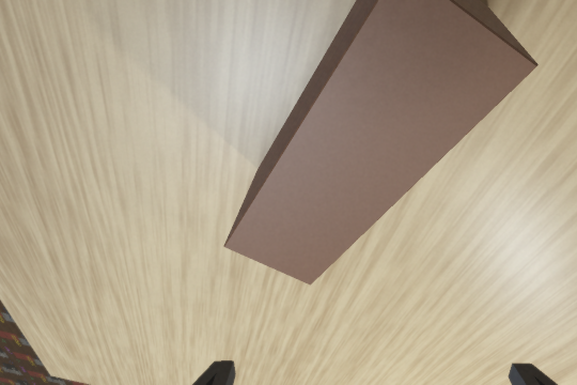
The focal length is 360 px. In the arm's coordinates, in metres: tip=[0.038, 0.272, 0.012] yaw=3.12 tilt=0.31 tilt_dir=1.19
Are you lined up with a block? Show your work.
Block: at (373, 126)
Going straight down, the gripper lands at: (376, 165)
Error right in the image ≈ -0.002 m
Error up in the image ≈ 0.018 m
Image right, in the arm's axes = (cos(yaw), sin(yaw)) = (cos(3.12), sin(3.12)) = (-1.000, 0.022)
Image up, in the arm's axes = (-sin(yaw), cos(yaw)) = (-0.022, -1.000)
Move = error right * image right + error up * image up = -0.002 * (-1.000, 0.022) + 0.018 * (-0.022, -1.000) = (0.002, -0.018) m
Goal = tip + move = (0.038, 0.272) + (0.002, -0.018) = (0.040, 0.254) m
Length of the move = sqrt(0.002^2 + (-0.018)^2) = 0.018 m
Lined up (within 0.02 m)? 0.018 < 0.02, so yes
